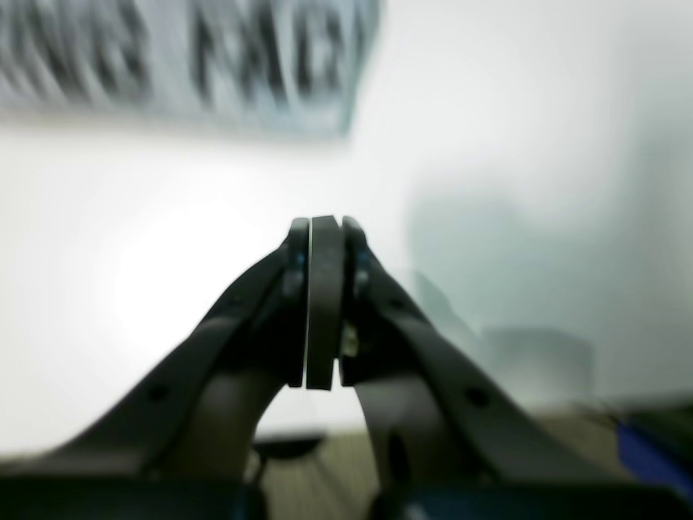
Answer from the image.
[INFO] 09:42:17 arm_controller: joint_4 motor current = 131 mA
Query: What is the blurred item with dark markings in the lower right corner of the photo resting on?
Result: The blurred item with dark markings is at the upper left of the photo, not in the lower right corner, and it appears to rest on the flat surface.
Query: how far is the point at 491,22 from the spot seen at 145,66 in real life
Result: 16.1 cm
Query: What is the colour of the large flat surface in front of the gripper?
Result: White
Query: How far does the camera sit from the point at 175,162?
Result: 18.9 cm
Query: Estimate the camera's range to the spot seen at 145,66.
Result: 18.8 cm
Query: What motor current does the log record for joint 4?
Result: 131 mA
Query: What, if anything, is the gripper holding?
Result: The gripper is not holding anything.
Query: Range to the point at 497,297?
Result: 17.7 cm
